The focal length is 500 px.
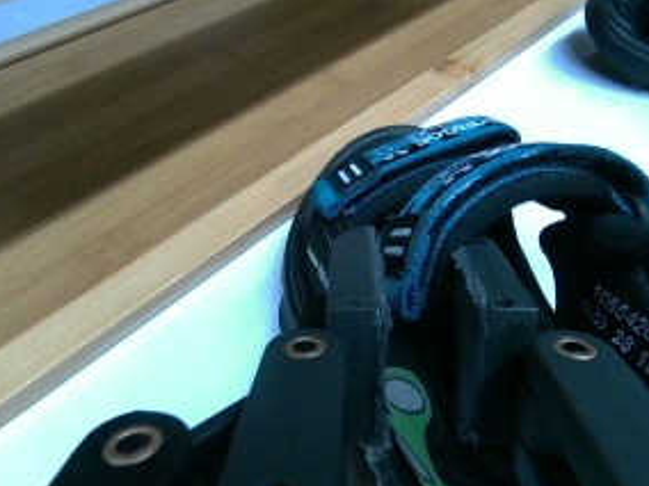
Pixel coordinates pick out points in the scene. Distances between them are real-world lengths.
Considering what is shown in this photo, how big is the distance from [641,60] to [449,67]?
9.6cm

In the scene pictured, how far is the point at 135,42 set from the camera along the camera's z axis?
311 mm

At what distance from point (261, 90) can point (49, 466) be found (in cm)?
19.3

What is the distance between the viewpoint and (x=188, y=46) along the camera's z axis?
30.3cm

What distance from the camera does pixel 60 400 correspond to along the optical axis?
0.170 meters

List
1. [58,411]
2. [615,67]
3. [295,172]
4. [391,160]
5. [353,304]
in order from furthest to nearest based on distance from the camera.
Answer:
[615,67] > [295,172] > [58,411] > [391,160] > [353,304]

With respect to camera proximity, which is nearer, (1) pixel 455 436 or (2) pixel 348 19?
(1) pixel 455 436

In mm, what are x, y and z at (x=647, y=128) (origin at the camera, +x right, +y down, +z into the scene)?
(162, -57, 233)

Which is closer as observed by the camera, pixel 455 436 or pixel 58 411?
pixel 455 436

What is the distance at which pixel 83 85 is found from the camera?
283 mm

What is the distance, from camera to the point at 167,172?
23.1 centimetres

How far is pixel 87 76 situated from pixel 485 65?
0.729 feet

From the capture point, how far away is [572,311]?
0.323ft

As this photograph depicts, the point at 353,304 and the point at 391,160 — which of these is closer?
the point at 353,304

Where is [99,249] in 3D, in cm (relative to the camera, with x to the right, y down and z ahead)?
(-8.8, 0.3, 20.3)

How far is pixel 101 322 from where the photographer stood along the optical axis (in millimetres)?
178

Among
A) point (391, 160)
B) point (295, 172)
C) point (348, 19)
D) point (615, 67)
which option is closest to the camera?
point (391, 160)

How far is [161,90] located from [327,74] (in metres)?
0.091

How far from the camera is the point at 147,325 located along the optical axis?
186 mm

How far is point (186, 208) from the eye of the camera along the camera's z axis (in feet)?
0.705

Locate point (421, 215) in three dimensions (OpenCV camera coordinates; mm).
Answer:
(18, -5, 92)

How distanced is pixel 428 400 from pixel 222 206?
142 mm

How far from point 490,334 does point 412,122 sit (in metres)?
0.184
